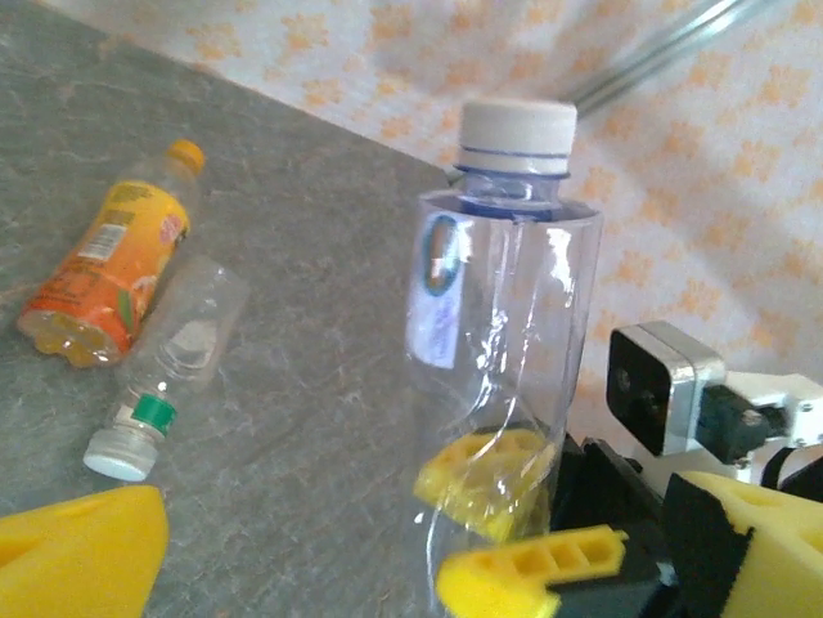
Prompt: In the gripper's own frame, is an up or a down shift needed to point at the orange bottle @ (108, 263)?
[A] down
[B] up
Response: [A] down

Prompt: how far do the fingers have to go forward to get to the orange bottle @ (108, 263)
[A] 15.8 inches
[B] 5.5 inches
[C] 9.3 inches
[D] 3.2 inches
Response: [C] 9.3 inches

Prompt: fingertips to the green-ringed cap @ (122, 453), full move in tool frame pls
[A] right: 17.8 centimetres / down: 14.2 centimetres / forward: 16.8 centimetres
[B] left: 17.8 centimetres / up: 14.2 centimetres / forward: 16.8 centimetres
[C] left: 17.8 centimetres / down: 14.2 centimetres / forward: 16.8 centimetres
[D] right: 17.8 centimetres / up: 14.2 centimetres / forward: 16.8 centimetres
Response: [C] left: 17.8 centimetres / down: 14.2 centimetres / forward: 16.8 centimetres

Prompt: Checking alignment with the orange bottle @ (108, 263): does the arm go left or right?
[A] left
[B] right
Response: [A] left

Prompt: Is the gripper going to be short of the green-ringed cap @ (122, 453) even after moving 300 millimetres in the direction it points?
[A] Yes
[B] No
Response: [B] No

